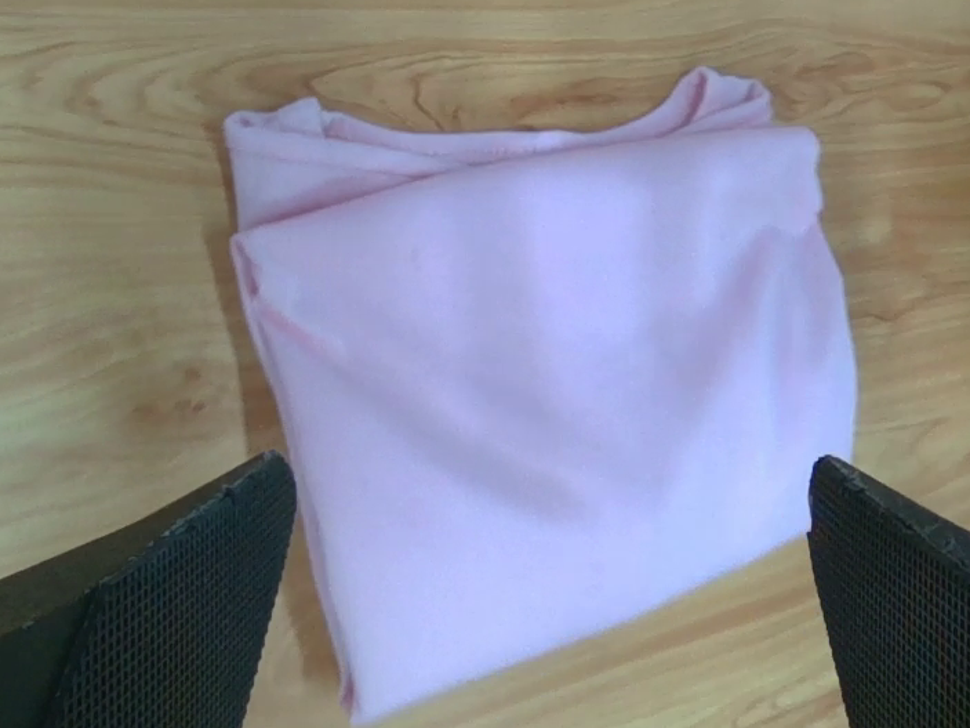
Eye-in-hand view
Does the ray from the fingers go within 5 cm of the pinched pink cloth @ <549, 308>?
No.

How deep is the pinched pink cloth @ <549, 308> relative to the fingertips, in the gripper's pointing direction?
About 15.5 cm.

